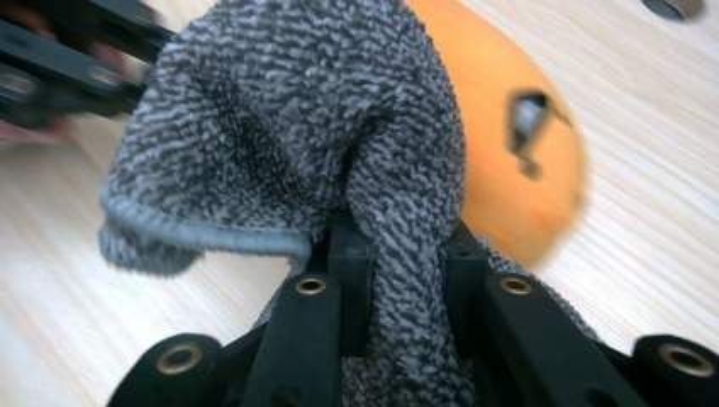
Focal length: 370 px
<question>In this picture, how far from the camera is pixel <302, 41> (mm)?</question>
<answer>72</answer>
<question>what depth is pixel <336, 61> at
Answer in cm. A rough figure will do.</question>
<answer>7</answer>
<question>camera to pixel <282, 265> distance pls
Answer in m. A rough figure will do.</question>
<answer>0.19</answer>
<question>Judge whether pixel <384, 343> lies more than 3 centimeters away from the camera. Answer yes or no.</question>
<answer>Yes.</answer>
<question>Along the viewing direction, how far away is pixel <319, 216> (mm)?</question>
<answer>92</answer>
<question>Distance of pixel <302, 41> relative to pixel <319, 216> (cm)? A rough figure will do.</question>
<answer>4</answer>
